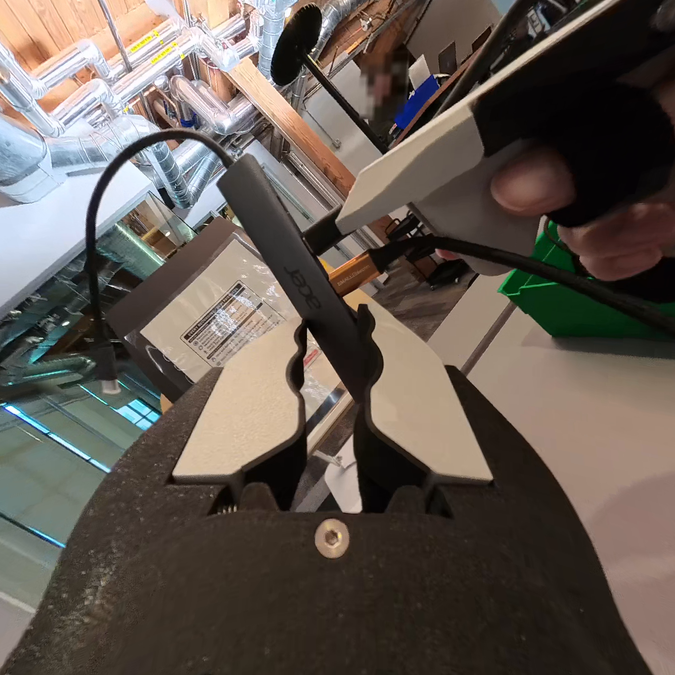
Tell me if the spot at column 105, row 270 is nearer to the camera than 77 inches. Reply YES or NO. NO
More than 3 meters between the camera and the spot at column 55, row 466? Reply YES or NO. YES
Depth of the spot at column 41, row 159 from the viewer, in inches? Looks like 76.5 inches.
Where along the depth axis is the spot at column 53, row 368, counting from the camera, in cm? Somewhere near 432.2 centimeters.
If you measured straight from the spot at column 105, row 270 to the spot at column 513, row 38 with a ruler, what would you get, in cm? ~487.1 centimeters
